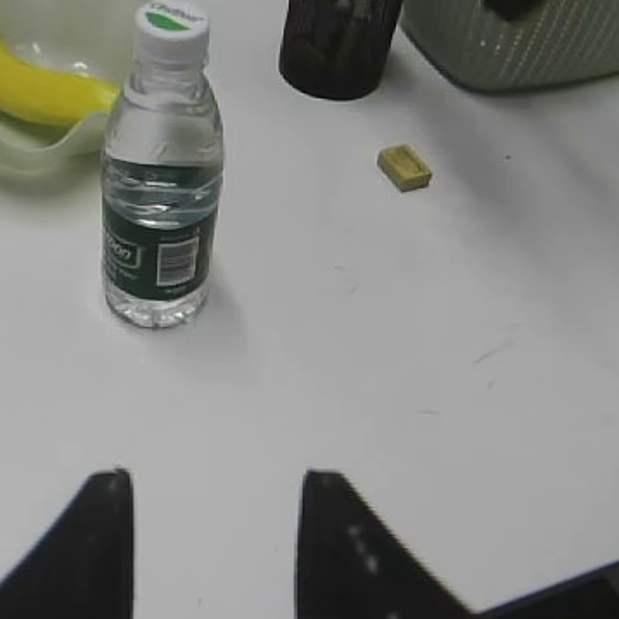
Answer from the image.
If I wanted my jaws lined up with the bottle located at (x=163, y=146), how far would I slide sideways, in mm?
Left 19 millimeters

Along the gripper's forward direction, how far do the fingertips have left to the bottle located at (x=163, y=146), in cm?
27.6 centimeters

